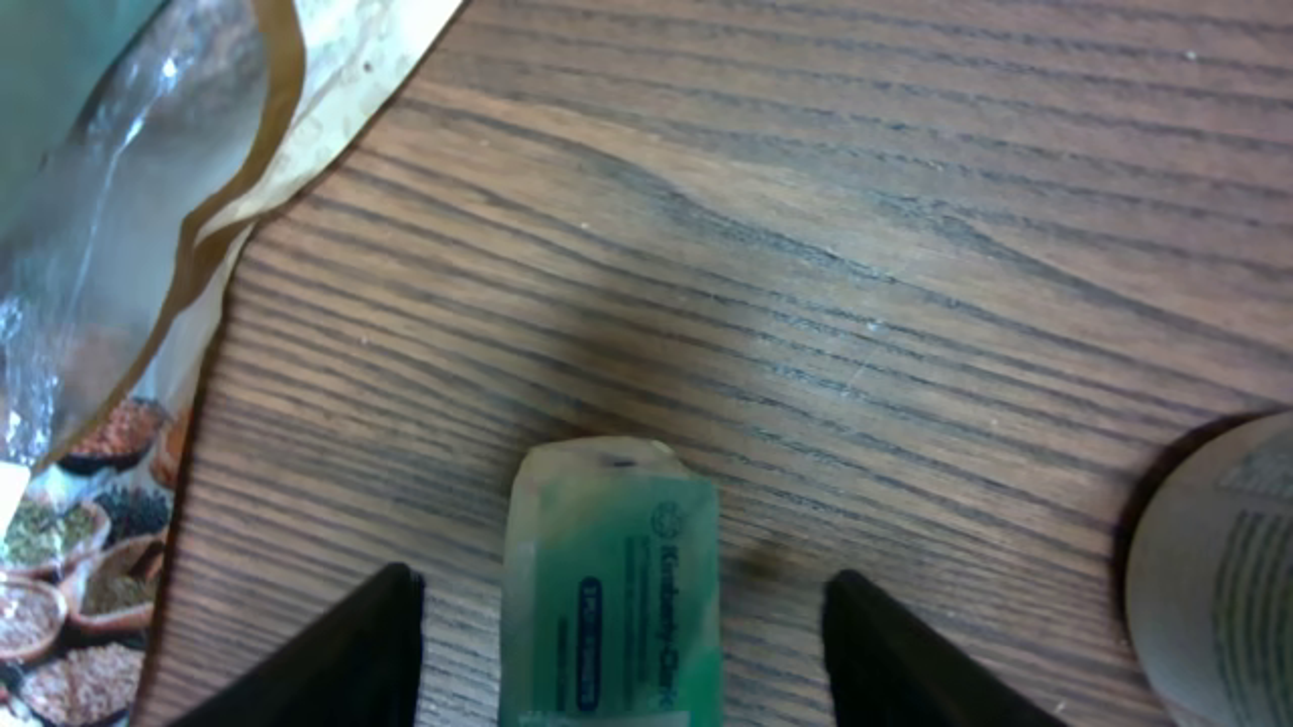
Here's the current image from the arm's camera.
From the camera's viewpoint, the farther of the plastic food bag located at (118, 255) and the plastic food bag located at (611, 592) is the plastic food bag located at (118, 255).
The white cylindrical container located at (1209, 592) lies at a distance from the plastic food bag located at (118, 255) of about 178 mm.
